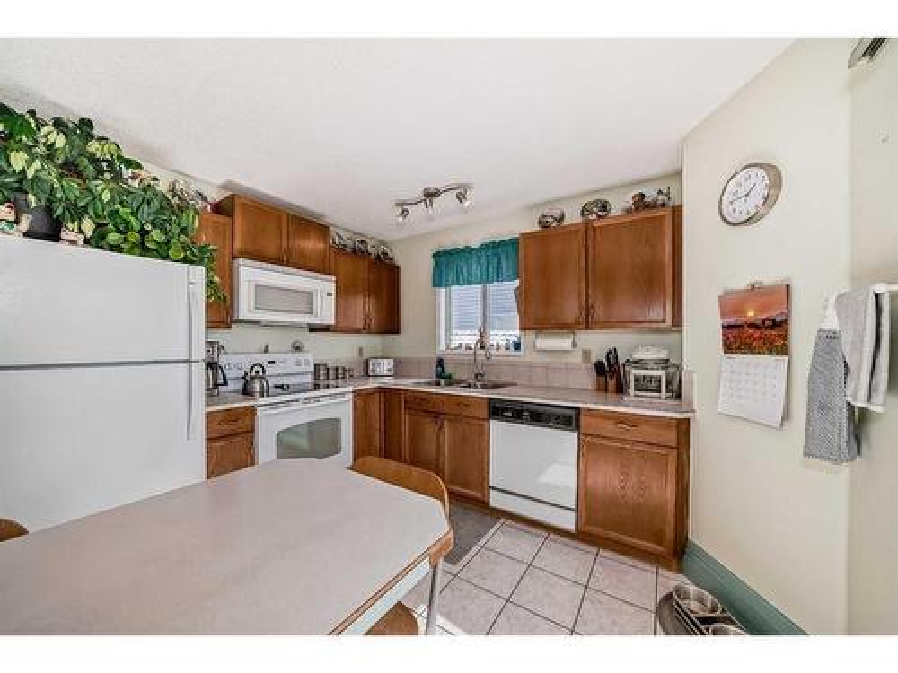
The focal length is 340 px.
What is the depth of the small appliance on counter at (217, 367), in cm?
227.1
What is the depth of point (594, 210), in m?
2.463
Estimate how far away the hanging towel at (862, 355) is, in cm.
93.5
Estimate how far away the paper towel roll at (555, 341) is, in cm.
267.2
